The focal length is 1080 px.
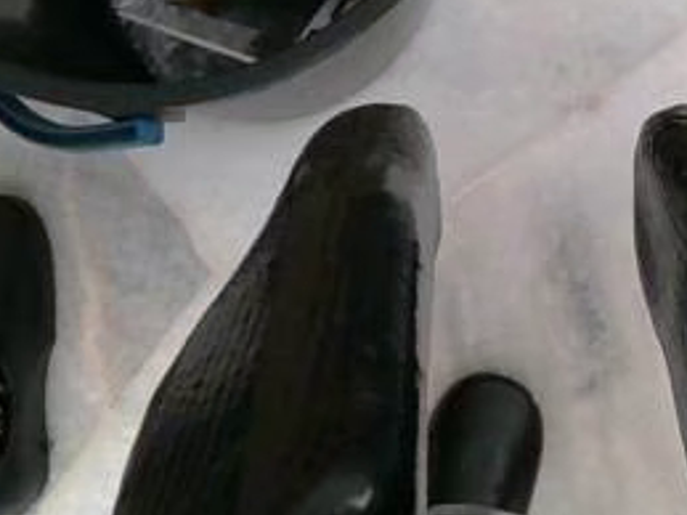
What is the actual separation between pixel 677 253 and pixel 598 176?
1.947 ft

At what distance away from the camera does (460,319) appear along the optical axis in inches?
26.45

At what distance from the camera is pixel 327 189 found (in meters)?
0.076

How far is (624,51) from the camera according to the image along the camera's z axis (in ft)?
2.159

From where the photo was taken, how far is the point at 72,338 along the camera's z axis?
698 mm

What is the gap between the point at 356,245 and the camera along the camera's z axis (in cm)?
7.0

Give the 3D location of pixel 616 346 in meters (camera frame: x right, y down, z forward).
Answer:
(0.166, 0.053, 0.662)

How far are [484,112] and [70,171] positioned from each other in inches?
10.55

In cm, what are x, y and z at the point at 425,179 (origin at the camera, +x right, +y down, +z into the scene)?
(0.6, -0.6, 8.5)

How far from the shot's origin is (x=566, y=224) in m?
0.663

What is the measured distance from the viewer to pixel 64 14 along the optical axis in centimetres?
59.5

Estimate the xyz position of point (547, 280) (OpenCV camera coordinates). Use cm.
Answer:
(12.5, 1.3, 66.5)

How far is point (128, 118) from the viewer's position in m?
0.452

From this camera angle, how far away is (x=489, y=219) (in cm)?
66.8
